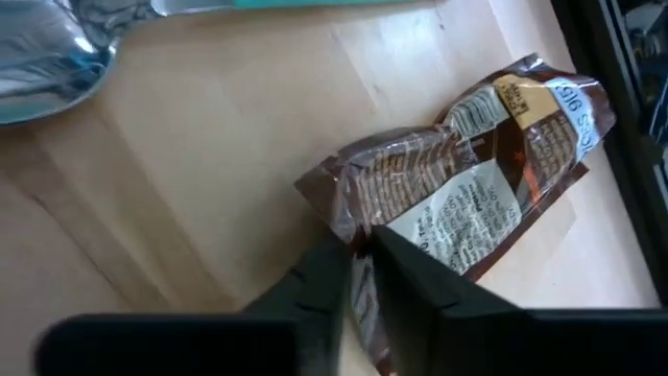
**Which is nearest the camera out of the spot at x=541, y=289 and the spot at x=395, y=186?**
The spot at x=395, y=186

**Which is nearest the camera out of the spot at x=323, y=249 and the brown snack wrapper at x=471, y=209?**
The spot at x=323, y=249

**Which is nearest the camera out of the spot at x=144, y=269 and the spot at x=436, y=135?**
The spot at x=144, y=269

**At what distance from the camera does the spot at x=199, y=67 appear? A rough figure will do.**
90mm

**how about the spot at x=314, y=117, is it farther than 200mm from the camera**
No

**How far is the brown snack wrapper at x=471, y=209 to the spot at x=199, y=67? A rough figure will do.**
98mm

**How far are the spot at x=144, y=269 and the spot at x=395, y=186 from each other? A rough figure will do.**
73mm

